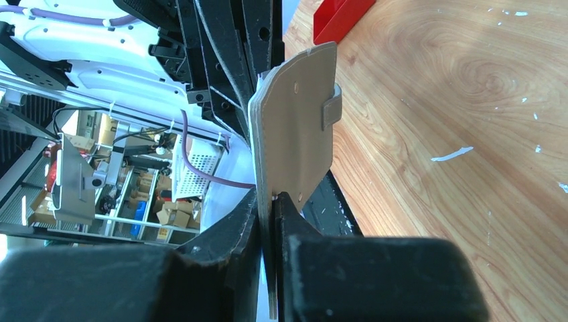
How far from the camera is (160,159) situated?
1.385 metres

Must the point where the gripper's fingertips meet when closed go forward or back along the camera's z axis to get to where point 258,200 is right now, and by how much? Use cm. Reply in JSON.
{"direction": "back", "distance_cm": 3.0}

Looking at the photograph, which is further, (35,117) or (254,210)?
(35,117)

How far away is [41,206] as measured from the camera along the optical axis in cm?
414.3

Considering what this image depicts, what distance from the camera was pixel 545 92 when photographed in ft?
0.570

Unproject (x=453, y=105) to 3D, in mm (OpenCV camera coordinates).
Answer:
(138, -43, 229)

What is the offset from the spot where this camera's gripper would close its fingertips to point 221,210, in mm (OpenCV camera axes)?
(-157, 121, 634)

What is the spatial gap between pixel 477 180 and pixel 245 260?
0.187 meters

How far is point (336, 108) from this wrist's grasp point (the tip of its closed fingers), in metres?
0.093

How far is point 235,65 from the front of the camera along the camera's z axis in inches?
6.97

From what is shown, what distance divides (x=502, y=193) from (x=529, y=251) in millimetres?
36

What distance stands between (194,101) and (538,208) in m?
0.238

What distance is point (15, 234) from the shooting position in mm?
3842

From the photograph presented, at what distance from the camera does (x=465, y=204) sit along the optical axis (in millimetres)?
201

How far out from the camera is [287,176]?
15.1cm

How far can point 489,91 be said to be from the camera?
8.08 inches

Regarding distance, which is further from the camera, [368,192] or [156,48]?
[156,48]

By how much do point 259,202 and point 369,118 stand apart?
0.237 m

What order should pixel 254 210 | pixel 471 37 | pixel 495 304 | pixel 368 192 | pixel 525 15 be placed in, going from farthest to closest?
pixel 368 192
pixel 471 37
pixel 525 15
pixel 495 304
pixel 254 210

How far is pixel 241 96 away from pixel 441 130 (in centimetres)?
16.6

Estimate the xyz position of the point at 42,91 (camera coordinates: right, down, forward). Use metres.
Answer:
(-0.550, -0.156, 0.655)

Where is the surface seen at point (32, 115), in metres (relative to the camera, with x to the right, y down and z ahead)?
(-0.629, -0.112, 0.720)

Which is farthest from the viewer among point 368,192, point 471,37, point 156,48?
point 156,48

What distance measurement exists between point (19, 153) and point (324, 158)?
240.80 inches

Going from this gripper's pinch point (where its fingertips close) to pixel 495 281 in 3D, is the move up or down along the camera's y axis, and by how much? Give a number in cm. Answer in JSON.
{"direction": "down", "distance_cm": 5.6}

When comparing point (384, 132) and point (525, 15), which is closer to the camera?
point (525, 15)

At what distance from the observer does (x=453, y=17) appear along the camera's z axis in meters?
0.250
